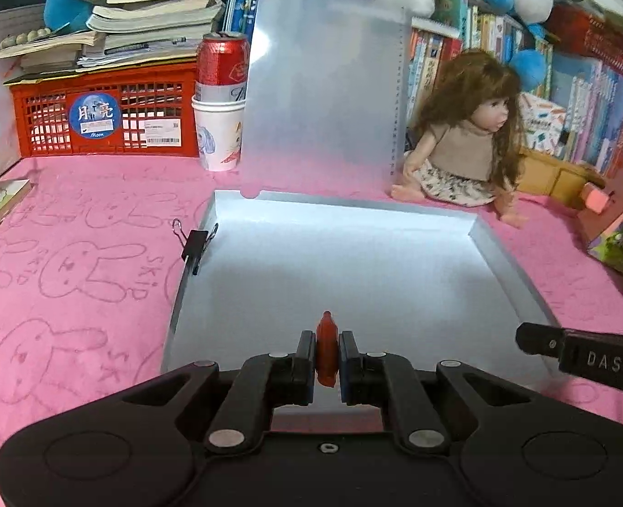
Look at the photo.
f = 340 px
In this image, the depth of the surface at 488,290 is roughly 307 mm.
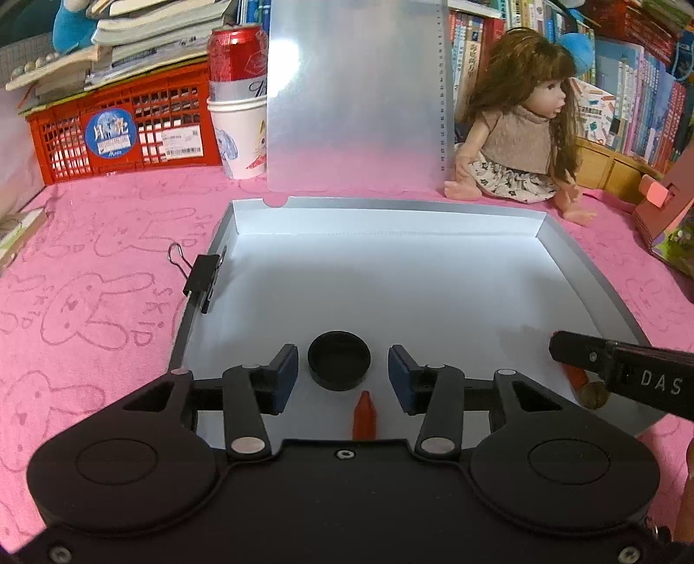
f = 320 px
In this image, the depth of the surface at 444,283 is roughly 233 mm.
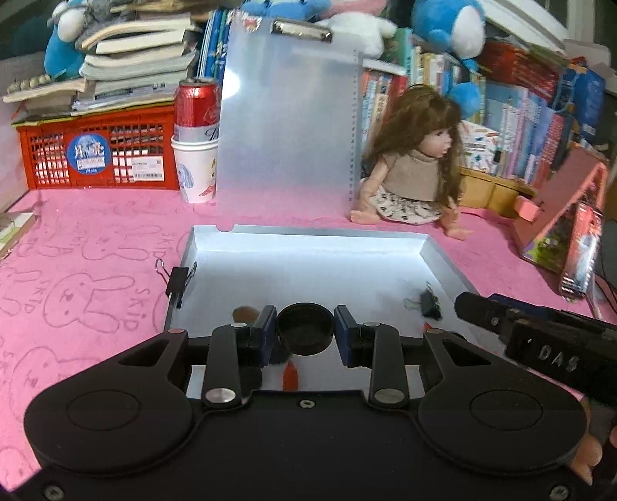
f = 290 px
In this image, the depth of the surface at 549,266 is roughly 403 mm.
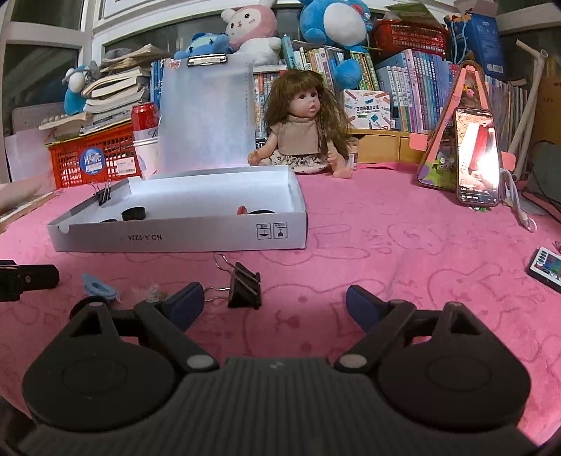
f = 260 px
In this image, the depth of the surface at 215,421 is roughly 37 mm.
